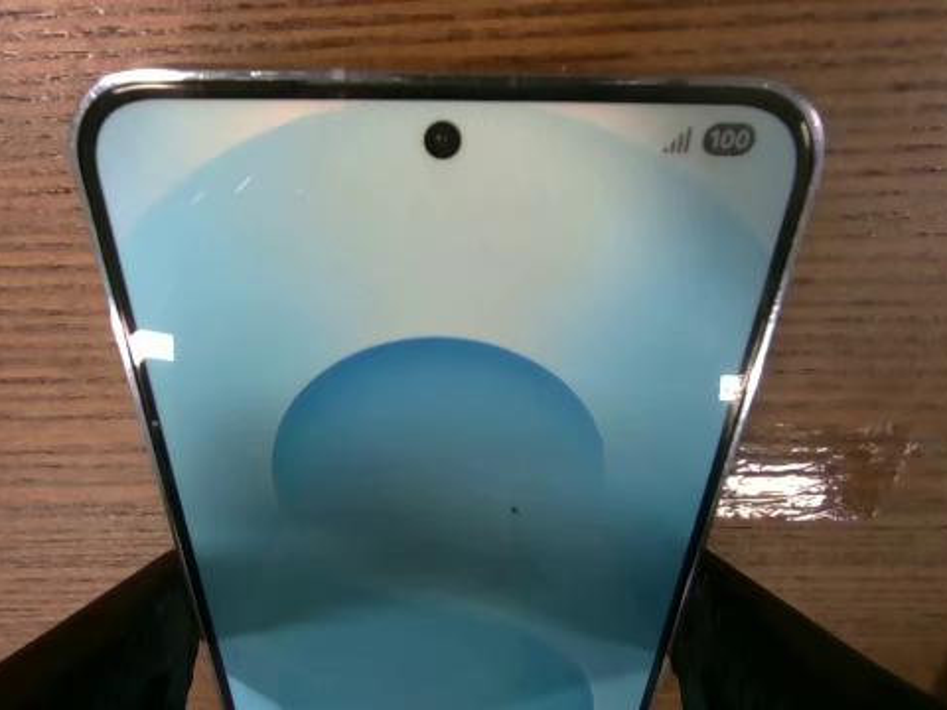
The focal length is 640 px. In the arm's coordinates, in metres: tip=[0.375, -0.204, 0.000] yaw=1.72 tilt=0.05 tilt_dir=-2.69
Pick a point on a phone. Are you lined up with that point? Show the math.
Phone: pixel (446, 267)
Going straight down, the gripper lands at: (430, 583)
Offset right in the image: about 0.001 m
Offset up in the image: about 0.048 m
Image right, in the arm's axes = (cos(yaw), sin(yaw)) = (cos(1.72), sin(1.72)) = (-0.149, 0.989)
Image up, in the arm's axes = (-sin(yaw), cos(yaw)) = (-0.989, -0.149)
Move = offset right * image right + offset up * image up = 0.001 * (-0.149, 0.989) + 0.048 * (-0.989, -0.149) = (-0.048, -0.006) m
Target = tip + move = (0.375, -0.204) + (-0.048, -0.006) = (0.327, -0.210) m
Length of the move = sqrt((-0.048)^2 + (-0.006)^2) = 0.048 m
Lined up (within 0.02 m)? 0.048 >= 0.02, so no
